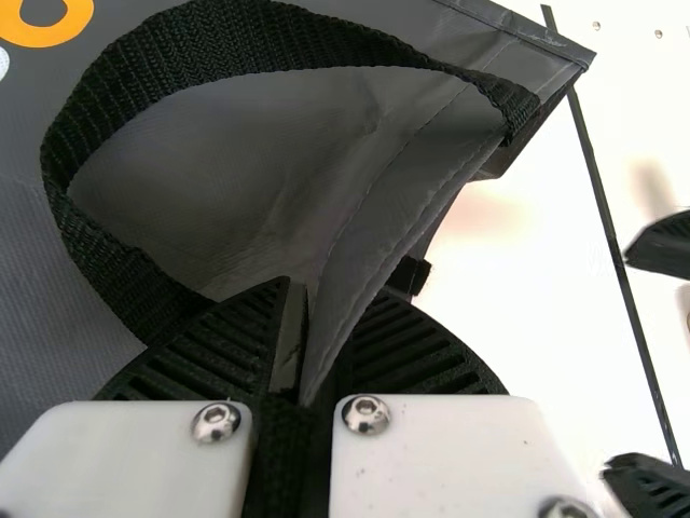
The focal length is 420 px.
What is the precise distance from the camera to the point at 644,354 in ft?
1.488

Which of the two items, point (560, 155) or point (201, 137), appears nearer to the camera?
point (201, 137)

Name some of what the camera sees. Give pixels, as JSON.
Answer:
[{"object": "gray bag", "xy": [383, 222]}]

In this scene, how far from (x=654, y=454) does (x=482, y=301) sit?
0.249m

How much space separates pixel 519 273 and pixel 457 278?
74 millimetres

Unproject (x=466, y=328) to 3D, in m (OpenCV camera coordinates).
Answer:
(0.108, 0.068, 0.376)

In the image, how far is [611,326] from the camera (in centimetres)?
44.4

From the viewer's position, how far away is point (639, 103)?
0.546m

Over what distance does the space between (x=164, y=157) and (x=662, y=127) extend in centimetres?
62.7

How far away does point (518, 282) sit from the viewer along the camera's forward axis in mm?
408

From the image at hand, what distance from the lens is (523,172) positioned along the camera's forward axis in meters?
0.440

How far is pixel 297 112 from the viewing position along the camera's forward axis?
0.821 feet

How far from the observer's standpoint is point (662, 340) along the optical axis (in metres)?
0.468

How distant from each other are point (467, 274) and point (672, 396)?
0.286m

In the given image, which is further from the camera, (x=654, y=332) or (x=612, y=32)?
(x=612, y=32)

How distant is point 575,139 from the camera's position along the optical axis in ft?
1.583

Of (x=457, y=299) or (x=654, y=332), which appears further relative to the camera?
(x=654, y=332)

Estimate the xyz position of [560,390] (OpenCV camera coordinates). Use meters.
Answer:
(0.207, 0.133, 0.402)
